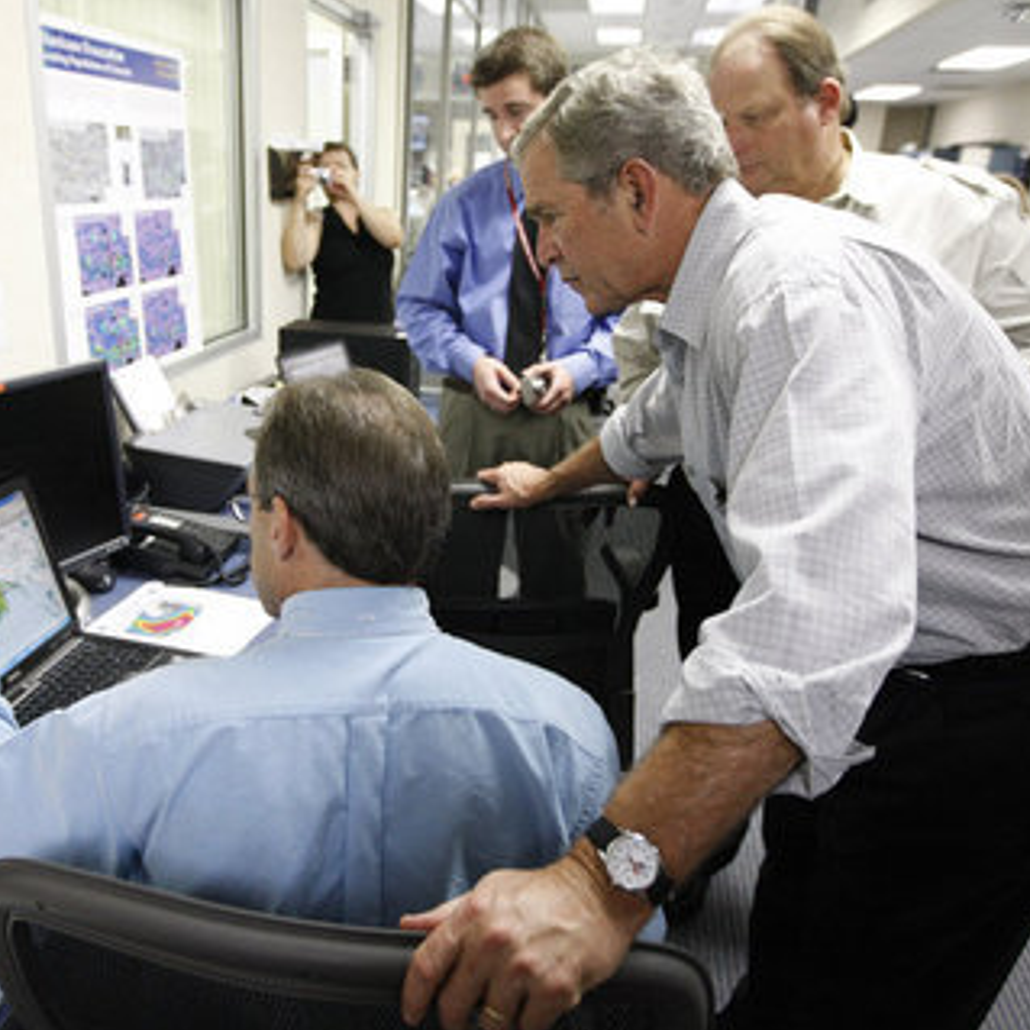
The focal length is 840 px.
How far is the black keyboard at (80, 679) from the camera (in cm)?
131.8
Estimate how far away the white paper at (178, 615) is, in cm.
147.2
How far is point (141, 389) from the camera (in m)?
2.020
